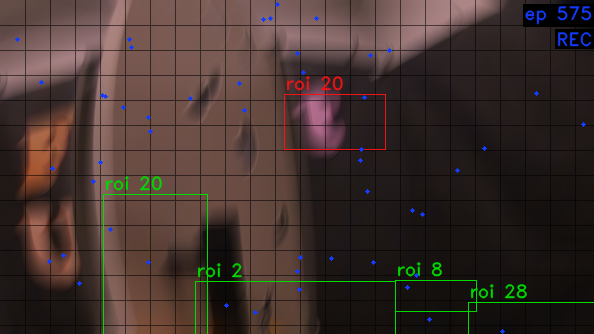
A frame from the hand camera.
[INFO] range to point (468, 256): 100.1 cm
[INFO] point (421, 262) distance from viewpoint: 118.1 cm
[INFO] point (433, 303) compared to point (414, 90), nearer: point (433, 303)
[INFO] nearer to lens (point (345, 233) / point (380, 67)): point (345, 233)
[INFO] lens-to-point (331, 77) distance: 129.2 cm
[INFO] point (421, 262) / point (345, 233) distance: 45.1 cm
